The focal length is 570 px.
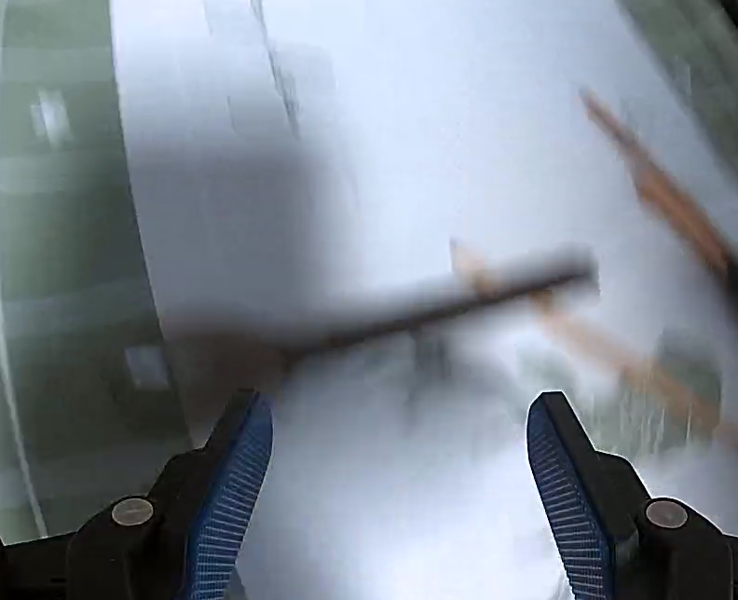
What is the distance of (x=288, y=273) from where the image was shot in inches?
7.00

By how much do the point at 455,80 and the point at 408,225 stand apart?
0.08 meters

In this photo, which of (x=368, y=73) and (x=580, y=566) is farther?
(x=368, y=73)

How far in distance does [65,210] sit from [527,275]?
0.16 metres

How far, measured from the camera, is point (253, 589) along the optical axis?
5.50 inches

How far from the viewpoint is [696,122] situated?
285mm

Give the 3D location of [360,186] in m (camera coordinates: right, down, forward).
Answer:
(-0.003, -0.039, 0.198)

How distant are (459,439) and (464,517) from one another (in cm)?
2.5

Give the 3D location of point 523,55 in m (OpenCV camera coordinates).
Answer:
(0.075, -0.119, 0.255)

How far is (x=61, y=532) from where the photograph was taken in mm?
128

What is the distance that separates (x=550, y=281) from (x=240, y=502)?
148 millimetres

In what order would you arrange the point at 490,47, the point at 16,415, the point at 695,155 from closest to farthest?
the point at 16,415 → the point at 490,47 → the point at 695,155

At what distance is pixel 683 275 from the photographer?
231 millimetres

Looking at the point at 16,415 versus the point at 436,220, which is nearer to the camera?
the point at 16,415

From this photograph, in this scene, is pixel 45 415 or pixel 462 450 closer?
pixel 45 415

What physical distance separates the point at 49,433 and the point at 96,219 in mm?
67

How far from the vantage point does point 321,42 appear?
21.9 centimetres

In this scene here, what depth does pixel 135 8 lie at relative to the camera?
0.650 ft

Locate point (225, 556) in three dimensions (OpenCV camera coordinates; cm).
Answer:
(-2.4, 4.2, 8.5)

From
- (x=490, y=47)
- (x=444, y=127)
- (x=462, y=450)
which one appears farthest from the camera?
(x=490, y=47)

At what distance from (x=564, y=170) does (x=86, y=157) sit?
0.19m

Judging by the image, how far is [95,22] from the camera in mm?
189

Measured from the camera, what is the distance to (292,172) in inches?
7.56
